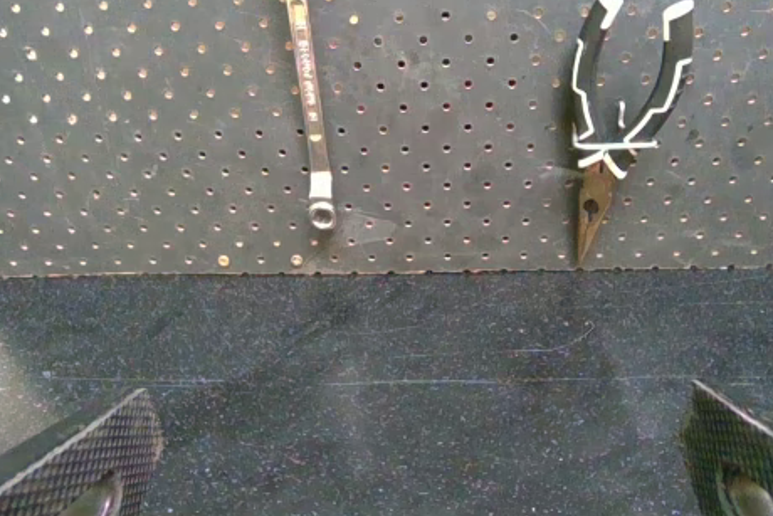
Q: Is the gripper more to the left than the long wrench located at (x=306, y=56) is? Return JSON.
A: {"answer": false}
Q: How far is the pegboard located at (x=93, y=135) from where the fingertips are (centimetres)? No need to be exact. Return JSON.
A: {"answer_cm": 33}
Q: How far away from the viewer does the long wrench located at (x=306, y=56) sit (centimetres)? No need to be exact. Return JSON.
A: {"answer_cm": 30}
